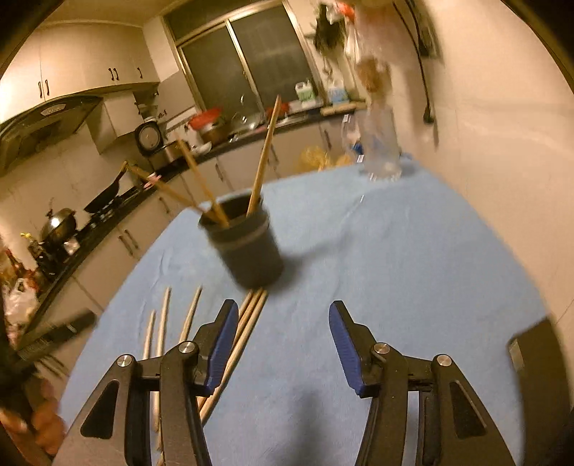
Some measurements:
Estimate the camera's range to the point at (123, 318).
(A) 30.9 cm
(B) 15.8 cm
(C) 60.7 cm
-> A
How far back from the lens is the point at (192, 314)?
(A) 27.5 cm
(B) 51.3 cm
(C) 14.7 cm
-> A
distance camera the dark holder near (247, 243)
(A) 13.6 cm
(B) 23.8 cm
(C) 41.5 cm
(D) 72.4 cm
-> B
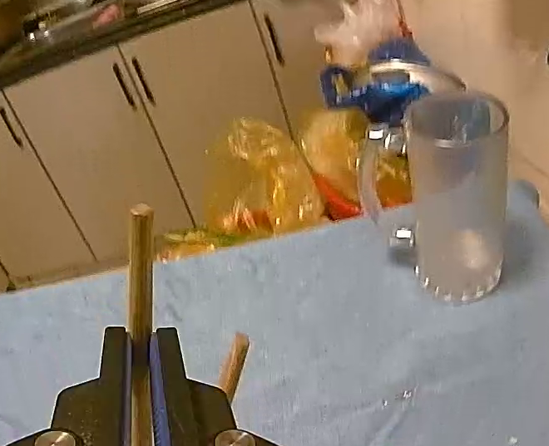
Estimate the camera's range to the point at (214, 441).
(A) 7.8 cm
(B) 3.7 cm
-> A
How far back from the lens is the point at (417, 223)?
(A) 26.5 cm
(B) 40.9 cm
-> B
distance camera the point at (184, 87)
(A) 66.4 cm
(B) 271.8 cm
(C) 134.4 cm
(D) 549.9 cm
-> C
